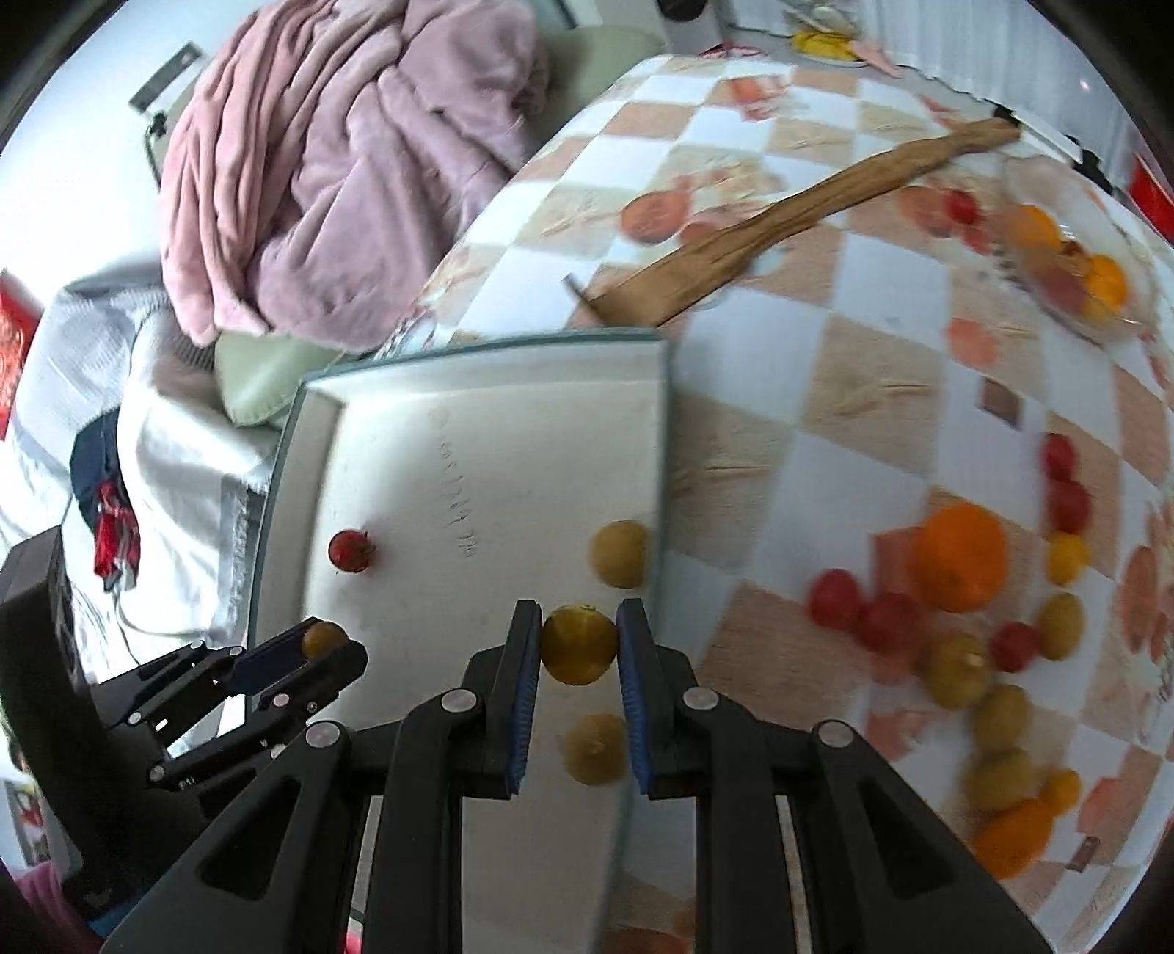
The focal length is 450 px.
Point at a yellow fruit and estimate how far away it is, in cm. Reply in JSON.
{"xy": [580, 641], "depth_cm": 10.9}
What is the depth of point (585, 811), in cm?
15.0
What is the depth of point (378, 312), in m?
0.505
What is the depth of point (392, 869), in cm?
3.8
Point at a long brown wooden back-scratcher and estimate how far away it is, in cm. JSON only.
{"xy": [674, 282], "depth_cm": 20.0}
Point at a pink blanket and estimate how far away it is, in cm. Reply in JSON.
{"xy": [397, 164], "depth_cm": 37.6}
